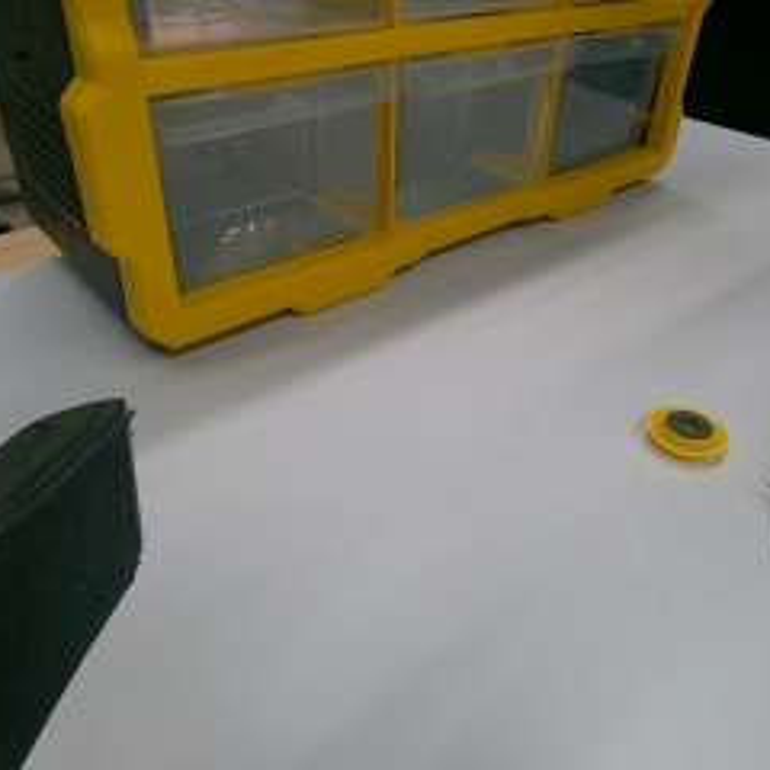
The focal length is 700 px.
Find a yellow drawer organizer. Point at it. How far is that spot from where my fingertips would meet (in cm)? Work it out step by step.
Where the fingertips would meet: pixel (442, 431), depth ≈ 11.4 cm
Yellow drawer organizer: pixel (264, 145), depth ≈ 29.4 cm
Forward = object depth - fingertip depth = 29.4 - 11.4 = 18.0 cm
Right of the fingertips ≈ -6.0 cm
Down from the fingertips ≈ -10.9 cm
Total distance = √(forward² + right² + down²) = √(18.0² + (-6.0)² + (-10.9)²) = 21.9 cm
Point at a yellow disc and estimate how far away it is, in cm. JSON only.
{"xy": [684, 431], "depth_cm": 26.5}
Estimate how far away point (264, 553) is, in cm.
22.0
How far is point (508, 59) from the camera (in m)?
0.347
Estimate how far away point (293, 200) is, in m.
0.319
